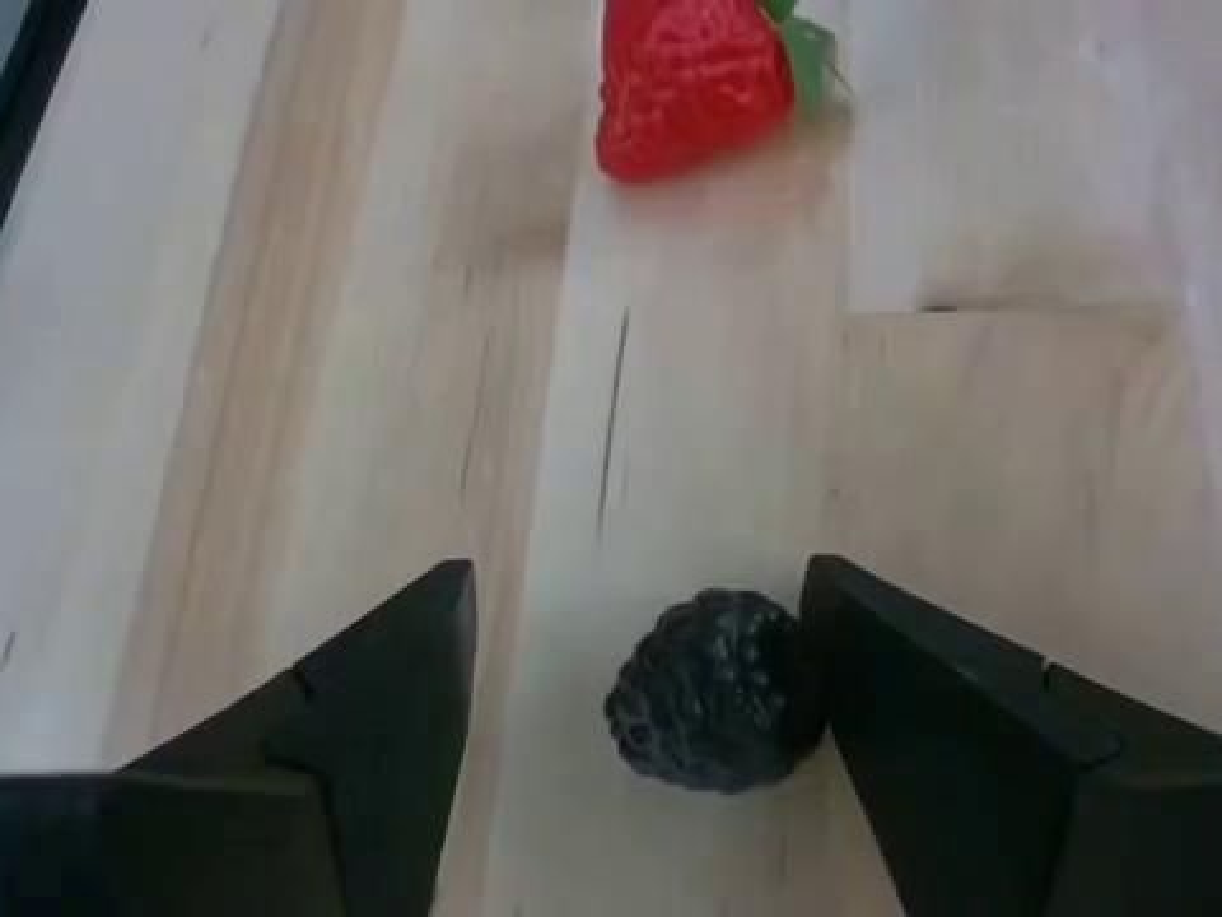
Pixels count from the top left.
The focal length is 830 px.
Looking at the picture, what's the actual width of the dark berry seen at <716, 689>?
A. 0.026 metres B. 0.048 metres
A. 0.026 metres
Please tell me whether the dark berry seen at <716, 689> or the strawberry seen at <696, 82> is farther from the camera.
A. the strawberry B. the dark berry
A. the strawberry
